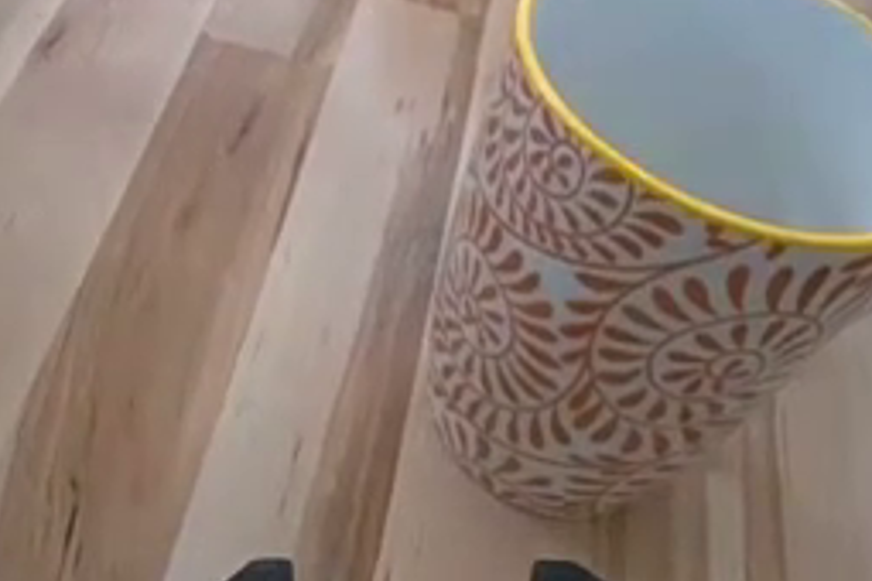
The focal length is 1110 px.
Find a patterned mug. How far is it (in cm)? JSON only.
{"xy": [695, 227], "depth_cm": 17.9}
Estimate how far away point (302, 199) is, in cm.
31.4
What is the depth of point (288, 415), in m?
0.270
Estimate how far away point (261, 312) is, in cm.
28.8
